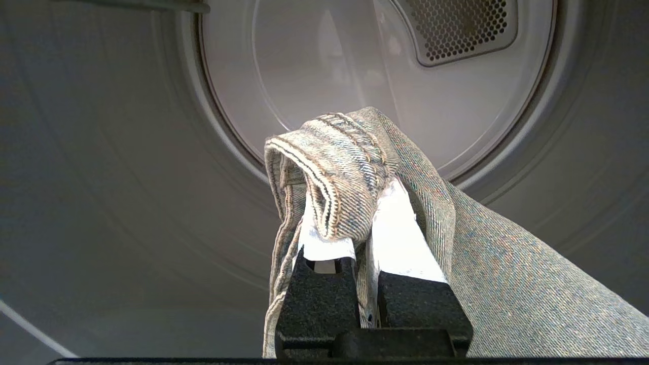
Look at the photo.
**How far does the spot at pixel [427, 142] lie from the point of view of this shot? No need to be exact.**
~63 centimeters

